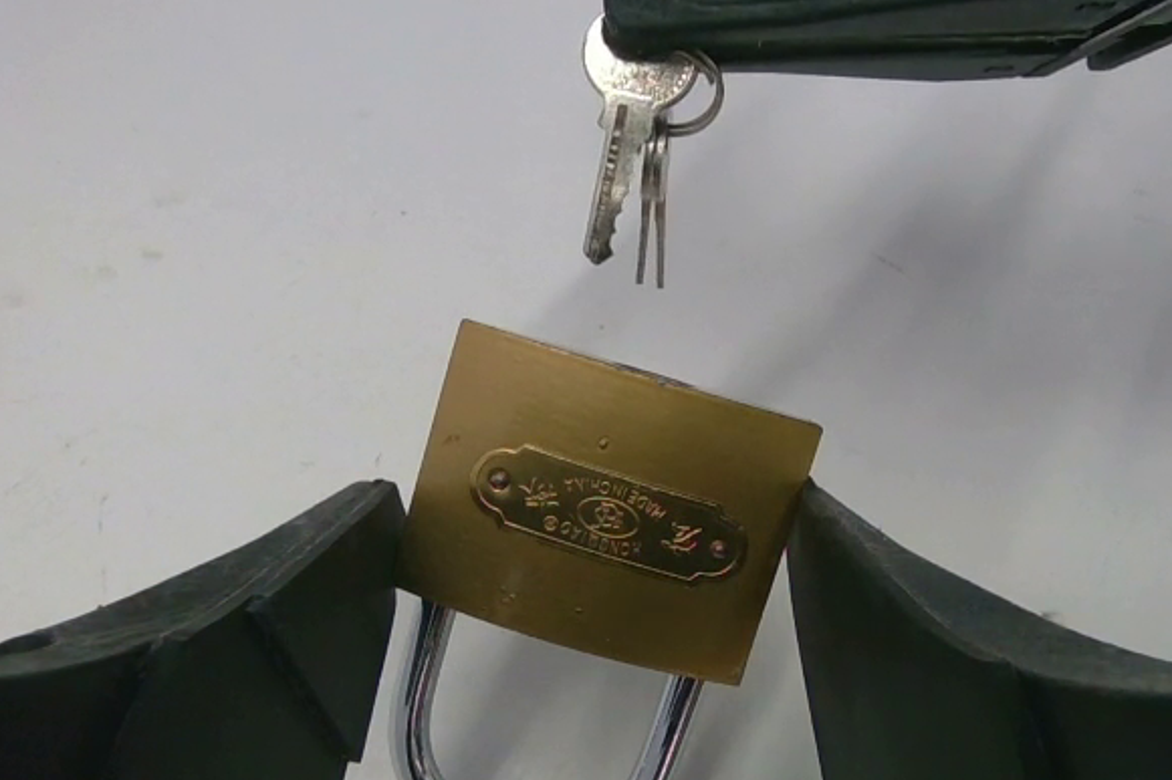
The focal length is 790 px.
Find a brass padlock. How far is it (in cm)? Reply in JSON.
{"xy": [602, 508], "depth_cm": 13.4}
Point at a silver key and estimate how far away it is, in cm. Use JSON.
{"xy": [638, 89], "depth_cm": 13.1}
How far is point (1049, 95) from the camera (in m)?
0.388
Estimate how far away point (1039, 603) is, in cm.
22.9
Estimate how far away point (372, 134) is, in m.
0.343
